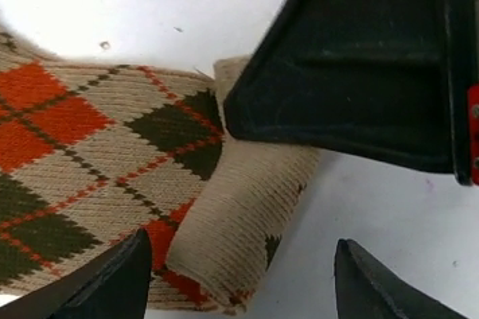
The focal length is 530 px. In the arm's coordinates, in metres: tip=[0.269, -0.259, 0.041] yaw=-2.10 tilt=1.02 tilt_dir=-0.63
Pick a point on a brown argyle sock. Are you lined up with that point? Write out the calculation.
Brown argyle sock: at (10, 171)
Where the gripper would land if it went straight down: (240, 249)
Gap right in the picture: about -0.071 m
Gap up in the picture: about 0.023 m
Picture right, in the arm's axes = (cos(yaw), sin(yaw)) = (cos(-2.10), sin(-2.10)) = (-0.505, -0.863)
Picture up, in the arm's axes = (-sin(yaw), cos(yaw)) = (0.863, -0.505)
Move = gap right * picture right + gap up * picture up = -0.071 * (-0.505, -0.863) + 0.023 * (0.863, -0.505) = (0.056, 0.050) m
Target = tip + move = (0.269, -0.259) + (0.056, 0.050) = (0.325, -0.209) m
Length of the move = sqrt(0.056^2 + 0.050^2) = 0.075 m
Lined up (within 0.02 m)? 0.075 >= 0.02, so no
